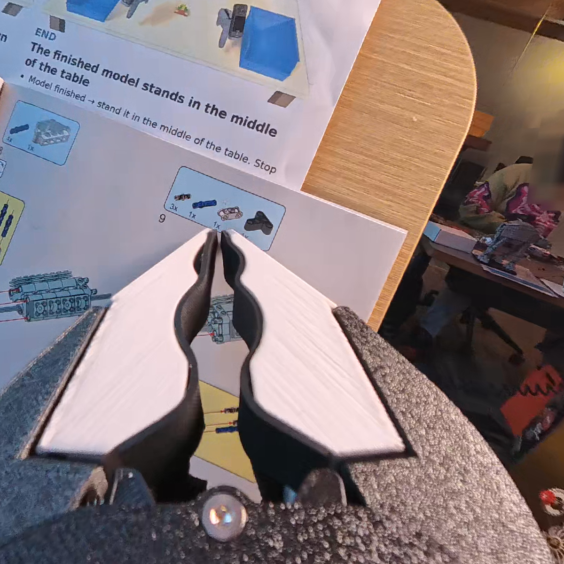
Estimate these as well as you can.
Q: Is the distance from the camera to the point at (x=552, y=473) greater than the distance to the point at (x=141, y=230)?
Options: Yes | No
A: Yes
Q: Camera-to-point at (x=255, y=139) range?
Options: 150 mm | 75 mm
A: 150 mm
Q: Tell me the distance from the camera to the point at (x=67, y=89).
Options: 83 mm | 151 mm | 45 mm
A: 151 mm
Q: Which has the larger distance to the camera, the point at (x=513, y=199) or the point at (x=201, y=271)?
Options: the point at (x=513, y=199) | the point at (x=201, y=271)
A: the point at (x=513, y=199)
Q: In three-dimensional space, how far apart are the point at (x=430, y=272) and the point at (x=141, y=230)?
Options: 2709 mm | 1246 mm
A: 2709 mm
Q: Camera-to-point at (x=430, y=272) range?
Options: 2672 mm | 1274 mm
A: 2672 mm
